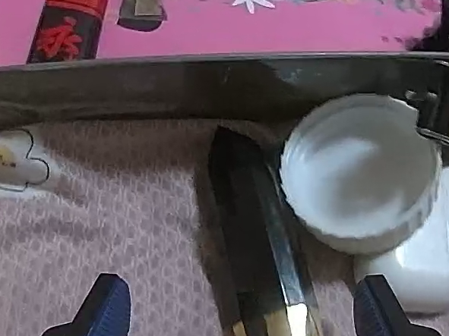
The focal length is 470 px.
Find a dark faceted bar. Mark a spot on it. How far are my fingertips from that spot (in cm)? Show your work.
Where the fingertips would meet: pixel (245, 283), depth ~ 13.1 cm
Dark faceted bar: pixel (266, 272), depth ~ 12.8 cm
Forward = object depth - fingertip depth = 12.8 - 13.1 = -0.3 cm
Right of the fingertips ~ 0.6 cm
Down from the fingertips ~ -0.4 cm
Total distance = sqrt(forward**2 + right**2 + down**2) = sqrt((-0.3)**2 + 0.6**2 + (-0.4)**2) = 0.8 cm
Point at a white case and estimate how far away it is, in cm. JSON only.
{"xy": [429, 257], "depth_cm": 14.2}
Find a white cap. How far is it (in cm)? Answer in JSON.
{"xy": [361, 174], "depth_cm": 14.6}
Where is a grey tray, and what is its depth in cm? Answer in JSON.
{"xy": [179, 90], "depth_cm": 13.5}
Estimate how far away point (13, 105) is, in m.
0.128
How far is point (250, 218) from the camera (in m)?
0.137
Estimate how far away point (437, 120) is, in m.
0.119
